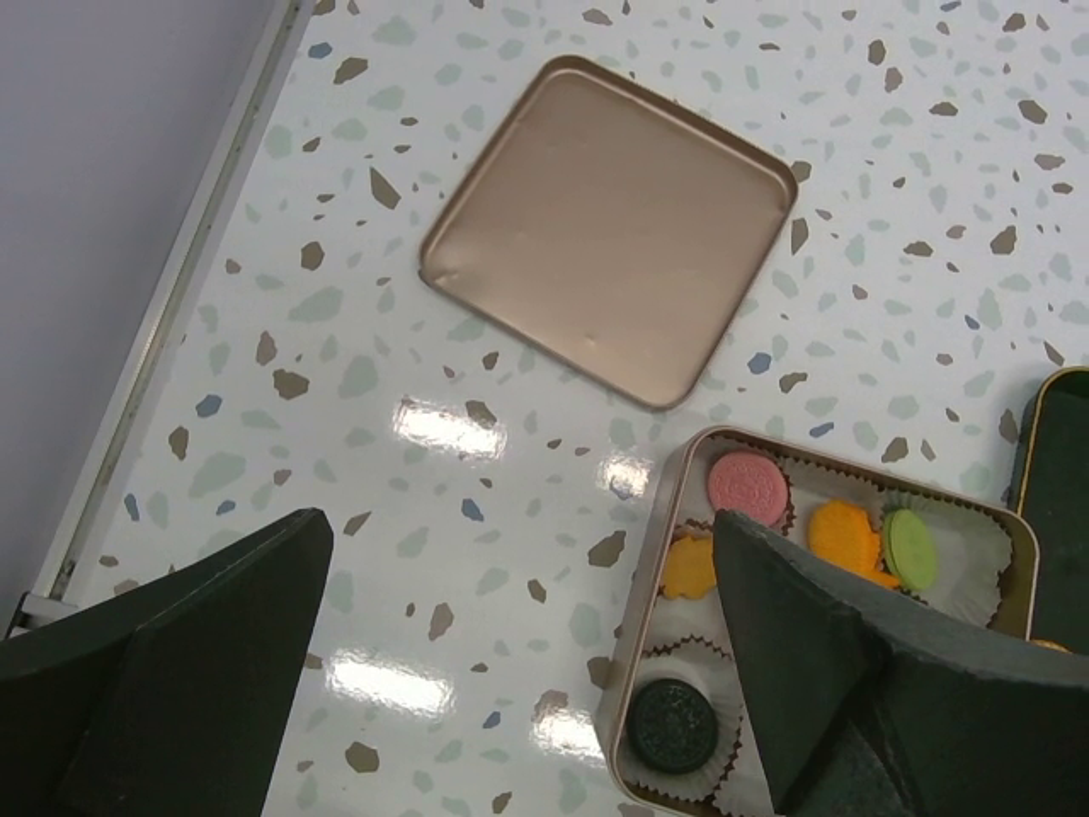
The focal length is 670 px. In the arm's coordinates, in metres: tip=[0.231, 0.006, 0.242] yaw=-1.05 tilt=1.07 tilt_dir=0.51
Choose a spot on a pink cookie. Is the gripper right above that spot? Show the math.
Pink cookie: pixel (746, 484)
Where the gripper would land: (529, 551)
Offset right in the image ≈ 0.118 m
Offset up in the image ≈ 0.034 m
Image right, in the arm's axes = (cos(yaw), sin(yaw)) = (cos(-1.05), sin(-1.05)) = (0.498, -0.867)
Image up, in the arm's axes = (-sin(yaw), cos(yaw)) = (0.867, 0.498)
Move = offset right × image right + offset up × image up = 0.118 × (0.498, -0.867) + 0.034 × (0.867, 0.498) = (0.088, -0.085) m
Target = tip + move = (0.231, 0.006) + (0.088, -0.085) = (0.319, -0.079) m
Length of the move = √(0.088² + (-0.085)²) = 0.122 m
Lined up (within 0.02 m)? 0.122 ≥ 0.02, so no
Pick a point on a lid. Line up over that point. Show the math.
Lid: pixel (610, 228)
Where the gripper would land: (529, 551)
Offset right in the image ≈ 0.050 m
Offset up in the image ≈ 0.197 m
Image right, in the arm's axes = (cos(yaw), sin(yaw)) = (cos(-1.05), sin(-1.05)) = (0.498, -0.867)
Image up, in the arm's axes = (-sin(yaw), cos(yaw)) = (0.867, 0.498)
Move = offset right × image right + offset up × image up = 0.050 × (0.498, -0.867) + 0.197 × (0.867, 0.498) = (0.196, 0.055) m
Target = tip + move = (0.231, 0.006) + (0.196, 0.055) = (0.427, 0.061) m
Length of the move = √(0.196² + 0.055²) = 0.204 m
Already lined up (within 0.02 m)? 0.204 ≥ 0.02, so no
